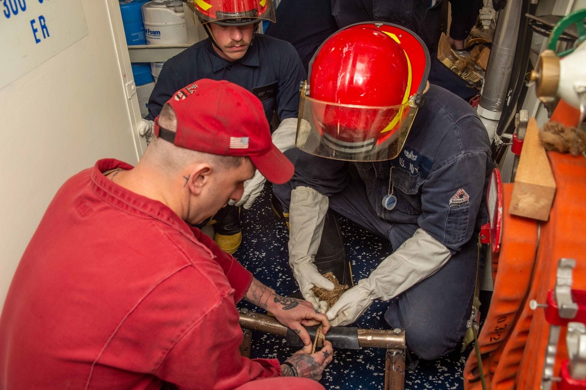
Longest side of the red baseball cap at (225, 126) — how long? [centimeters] Somewhere around 27.4 centimeters.
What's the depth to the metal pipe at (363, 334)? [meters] 1.726 meters or so.
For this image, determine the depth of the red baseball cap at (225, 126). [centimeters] 134.9 centimeters.
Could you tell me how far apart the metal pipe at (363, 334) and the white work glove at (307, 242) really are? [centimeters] Straight line: 36.2 centimeters.
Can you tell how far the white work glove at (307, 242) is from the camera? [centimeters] Estimated at 199.2 centimeters.
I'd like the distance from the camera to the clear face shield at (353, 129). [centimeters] Looks like 168.8 centimeters.
